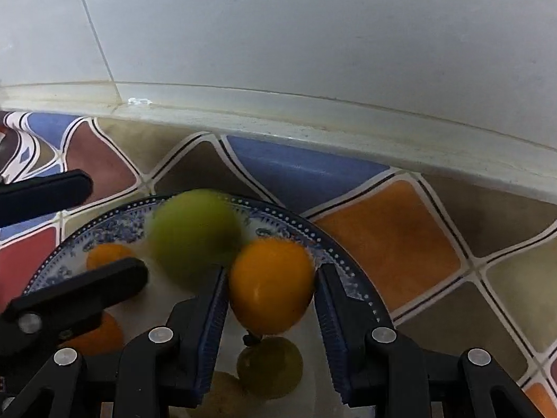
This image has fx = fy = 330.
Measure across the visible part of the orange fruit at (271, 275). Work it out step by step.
Real span ≈ 3.5 cm
Edges: (271, 237), (271, 334)
Apparent span = 334 - 237 = 97 px
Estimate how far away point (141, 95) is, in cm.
21.5
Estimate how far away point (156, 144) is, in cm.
20.2
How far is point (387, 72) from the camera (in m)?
0.148
